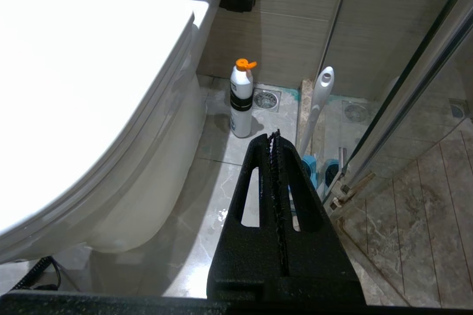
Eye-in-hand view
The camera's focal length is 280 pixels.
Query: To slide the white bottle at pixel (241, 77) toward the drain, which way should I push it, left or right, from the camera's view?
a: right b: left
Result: a
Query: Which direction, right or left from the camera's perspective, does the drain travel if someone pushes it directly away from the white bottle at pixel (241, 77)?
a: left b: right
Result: b
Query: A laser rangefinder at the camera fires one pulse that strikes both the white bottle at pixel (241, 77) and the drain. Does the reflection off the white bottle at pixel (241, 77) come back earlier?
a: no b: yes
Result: a
